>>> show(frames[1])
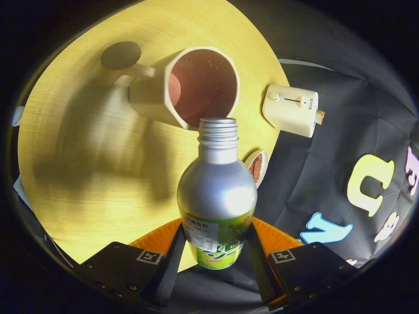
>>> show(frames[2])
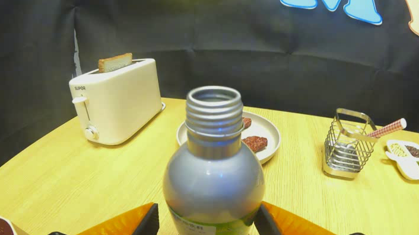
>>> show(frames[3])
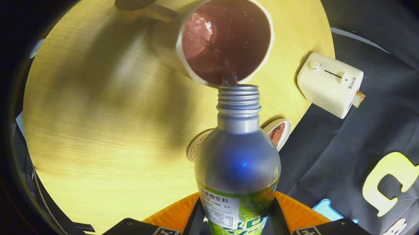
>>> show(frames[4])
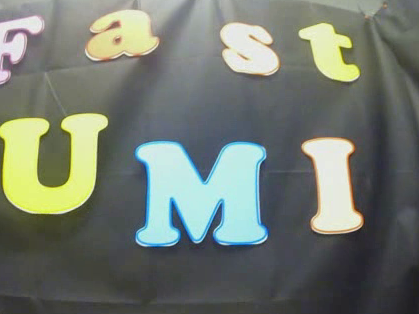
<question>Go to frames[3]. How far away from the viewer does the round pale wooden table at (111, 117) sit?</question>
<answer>The camera is 0.216 meters from the round pale wooden table at (111, 117).</answer>
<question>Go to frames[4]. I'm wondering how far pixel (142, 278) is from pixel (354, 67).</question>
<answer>Looks like 1.019 meters.</answer>
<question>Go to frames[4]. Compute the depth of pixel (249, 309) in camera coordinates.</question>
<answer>Approximately 0.741 meters.</answer>
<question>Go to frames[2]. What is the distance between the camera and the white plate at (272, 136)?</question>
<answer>0.372 meters or so.</answer>
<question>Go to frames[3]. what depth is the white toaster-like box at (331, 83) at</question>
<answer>It's about 0.275 meters away.</answer>
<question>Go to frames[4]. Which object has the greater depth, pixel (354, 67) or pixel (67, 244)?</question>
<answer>Pixel (354, 67) is more distant.</answer>
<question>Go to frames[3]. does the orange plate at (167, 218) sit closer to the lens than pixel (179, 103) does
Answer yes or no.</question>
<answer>yes</answer>
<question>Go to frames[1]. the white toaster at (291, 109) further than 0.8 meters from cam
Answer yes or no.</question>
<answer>no</answer>
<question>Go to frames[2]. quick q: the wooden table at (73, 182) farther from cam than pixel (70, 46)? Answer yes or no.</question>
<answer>no</answer>
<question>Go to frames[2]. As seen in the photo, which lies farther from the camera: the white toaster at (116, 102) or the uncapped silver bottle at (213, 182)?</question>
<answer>Farther: the white toaster</answer>
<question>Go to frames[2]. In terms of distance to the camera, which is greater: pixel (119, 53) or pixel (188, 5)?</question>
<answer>Pixel (119, 53) is further away.</answer>
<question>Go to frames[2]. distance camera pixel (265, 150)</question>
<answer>Its depth is about 0.341 meters.</answer>
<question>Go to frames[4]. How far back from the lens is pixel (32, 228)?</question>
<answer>The camera is 0.755 meters from pixel (32, 228).</answer>
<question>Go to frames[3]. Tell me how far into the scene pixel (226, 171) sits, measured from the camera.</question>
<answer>The depth is 0.085 meters.</answer>
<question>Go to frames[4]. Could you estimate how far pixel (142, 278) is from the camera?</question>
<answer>Its depth is about 0.740 meters.</answer>
